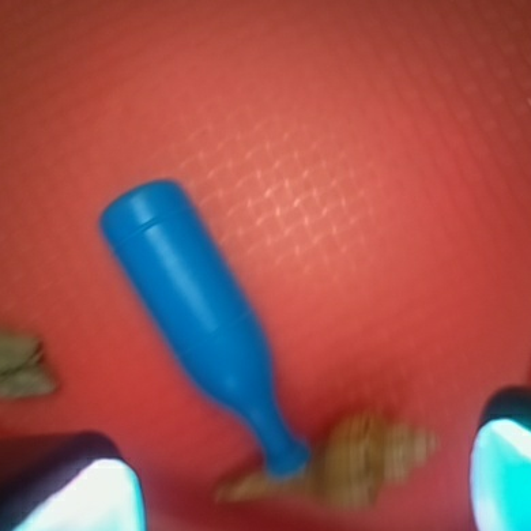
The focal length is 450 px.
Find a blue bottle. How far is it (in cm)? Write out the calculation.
Location: (155, 233)
Endpoints: (132, 191), (293, 472)
Size in the image = √((293 - 132)² + (472 - 191)²) = 324 px
True size ≈ 12.4 cm
Distance = focal length × true size / size in the image = 450 × 12.4 / 324 = 17.2 cm
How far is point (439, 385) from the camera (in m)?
0.192
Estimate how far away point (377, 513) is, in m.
0.192
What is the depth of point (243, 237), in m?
0.185
